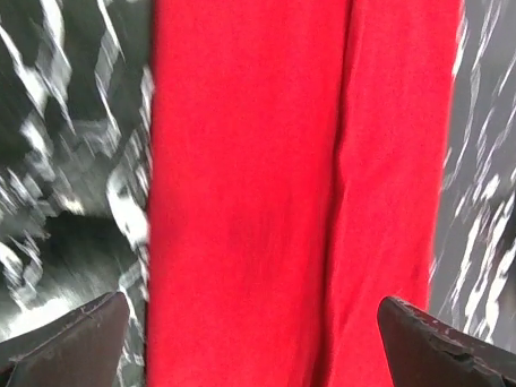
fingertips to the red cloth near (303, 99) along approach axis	15 cm.
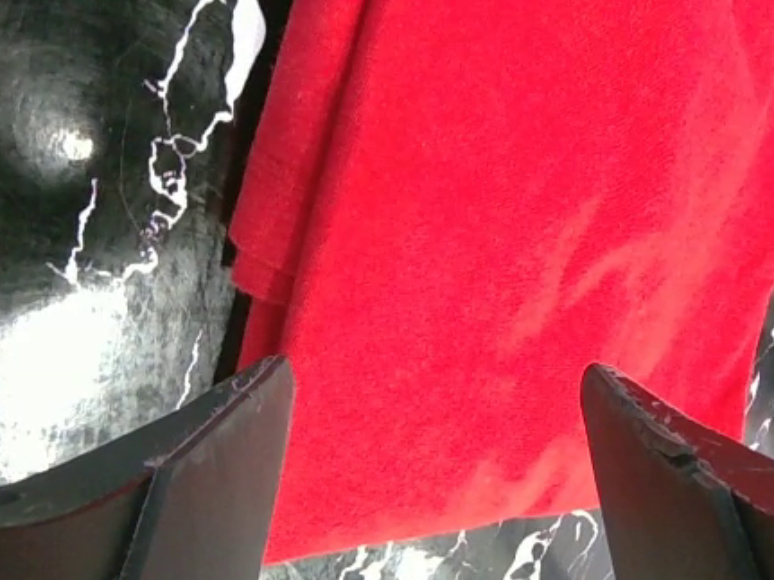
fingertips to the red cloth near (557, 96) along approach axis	9 cm.
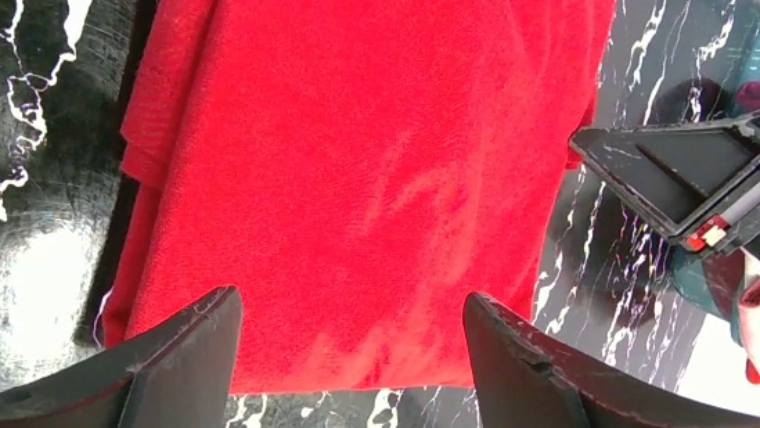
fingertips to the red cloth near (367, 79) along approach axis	10 cm.
